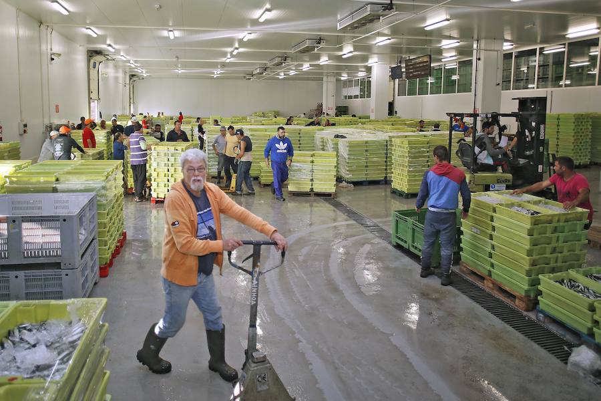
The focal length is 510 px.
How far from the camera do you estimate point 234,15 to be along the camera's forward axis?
16.7 metres

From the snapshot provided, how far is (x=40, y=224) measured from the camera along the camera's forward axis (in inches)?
207

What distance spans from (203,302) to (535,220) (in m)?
4.12

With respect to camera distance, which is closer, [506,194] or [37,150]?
[506,194]

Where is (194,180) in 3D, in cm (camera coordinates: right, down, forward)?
(-84, -16, 406)

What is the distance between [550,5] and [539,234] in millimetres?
11558

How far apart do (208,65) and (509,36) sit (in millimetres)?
20711

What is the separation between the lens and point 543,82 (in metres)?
23.5

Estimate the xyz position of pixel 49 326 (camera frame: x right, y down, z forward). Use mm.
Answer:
(-1540, 773, 3154)

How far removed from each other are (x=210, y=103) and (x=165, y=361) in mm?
46278

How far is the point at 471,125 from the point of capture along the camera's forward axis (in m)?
21.7

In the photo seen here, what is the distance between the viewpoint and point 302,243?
9.45 meters

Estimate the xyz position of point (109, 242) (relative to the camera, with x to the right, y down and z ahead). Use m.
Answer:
(-2.78, 0.62, 7.45)

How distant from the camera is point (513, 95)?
82.5 ft

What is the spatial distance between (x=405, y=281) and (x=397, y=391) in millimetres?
3023

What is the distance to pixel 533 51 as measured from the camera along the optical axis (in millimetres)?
24047

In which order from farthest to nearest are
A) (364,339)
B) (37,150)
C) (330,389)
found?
1. (37,150)
2. (364,339)
3. (330,389)

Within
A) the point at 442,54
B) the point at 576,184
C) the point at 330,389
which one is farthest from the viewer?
the point at 442,54

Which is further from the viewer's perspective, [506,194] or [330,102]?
[330,102]

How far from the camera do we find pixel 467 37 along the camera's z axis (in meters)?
21.1

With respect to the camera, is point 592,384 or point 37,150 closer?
point 592,384

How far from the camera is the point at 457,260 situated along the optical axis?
27.0ft

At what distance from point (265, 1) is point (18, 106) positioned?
7.96 metres
